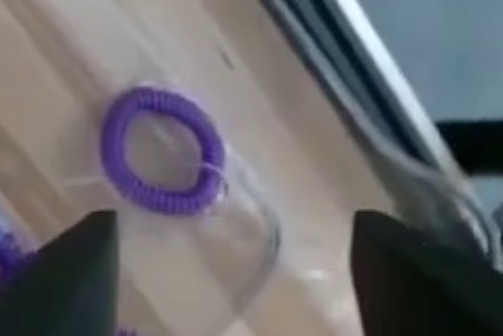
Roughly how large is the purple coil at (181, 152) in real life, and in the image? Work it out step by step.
Real span ~ 5.7 cm
Edge pixels: (99, 145), (226, 157)
Apparent span = sqrt((226 - 99)**2 + (157 - 145)**2) = 128 px
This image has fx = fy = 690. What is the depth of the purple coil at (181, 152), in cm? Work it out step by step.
Distance = focal length * real span / apparent span = 690 * 5.7 / 128 = 30.7 cm
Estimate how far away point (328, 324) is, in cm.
32.0
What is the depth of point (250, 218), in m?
0.307
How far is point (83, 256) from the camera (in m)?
0.085
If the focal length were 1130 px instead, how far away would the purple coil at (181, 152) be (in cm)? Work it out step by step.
Distance = focal length * real span / apparent span = 1130 * 5.7 / 128 = 50.3 cm
